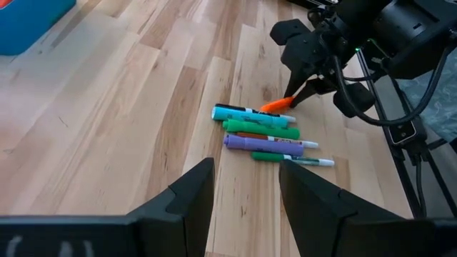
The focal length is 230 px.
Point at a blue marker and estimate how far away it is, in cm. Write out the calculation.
Pixel: (223, 113)
Opposite edges: (212, 112), (287, 125)
Apparent size = sqrt((287 - 212)^2 + (125 - 112)^2) = 76 px
Actual size ≈ 12.0 cm
Distance = focal length * actual size / apparent size = 230 * 12.0 / 76 = 36.3 cm
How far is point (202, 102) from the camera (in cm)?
35.9
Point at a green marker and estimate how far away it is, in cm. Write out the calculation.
Pixel: (233, 126)
Opposite edges: (222, 125), (299, 133)
Apparent size = sqrt((299 - 222)^2 + (133 - 125)^2) = 77 px
Actual size ≈ 12.3 cm
Distance = focal length * actual size / apparent size = 230 * 12.3 / 77 = 36.7 cm
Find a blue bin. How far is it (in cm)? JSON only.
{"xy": [29, 16], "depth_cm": 30.3}
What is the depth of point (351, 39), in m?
0.29
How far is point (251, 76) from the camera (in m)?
0.43
